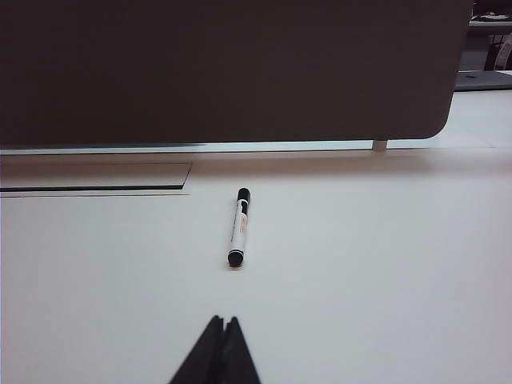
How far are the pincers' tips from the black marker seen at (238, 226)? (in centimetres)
The gap is 31.2 cm.
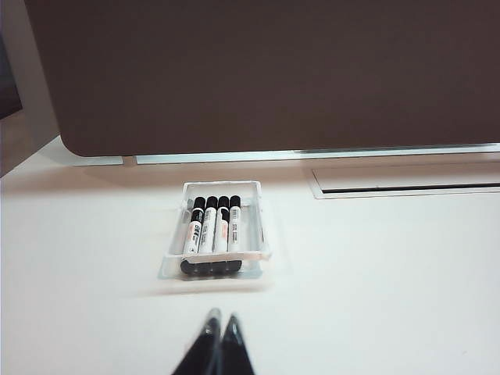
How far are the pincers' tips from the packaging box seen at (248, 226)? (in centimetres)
The gap is 33.3 cm.
